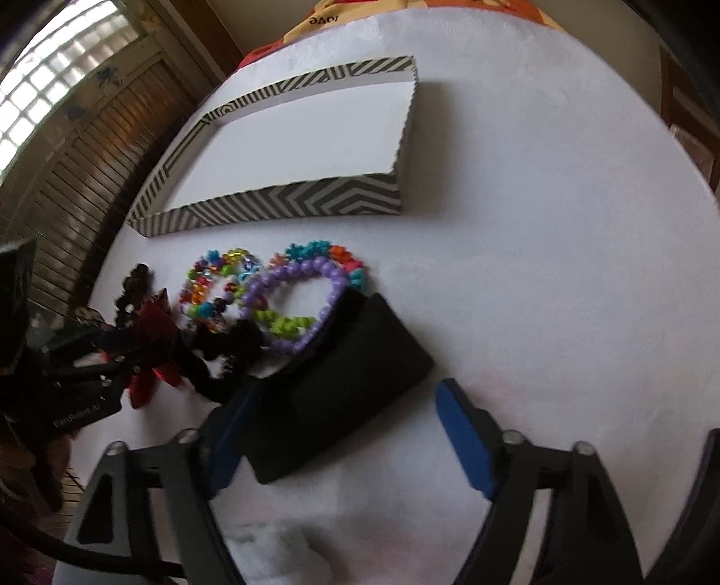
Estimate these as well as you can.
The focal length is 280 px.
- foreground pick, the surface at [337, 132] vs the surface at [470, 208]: the surface at [470, 208]
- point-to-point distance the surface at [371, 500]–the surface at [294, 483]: 4 centimetres
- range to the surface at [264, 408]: 12 centimetres
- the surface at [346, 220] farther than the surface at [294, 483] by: 5 centimetres
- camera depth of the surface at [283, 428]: 12 centimetres
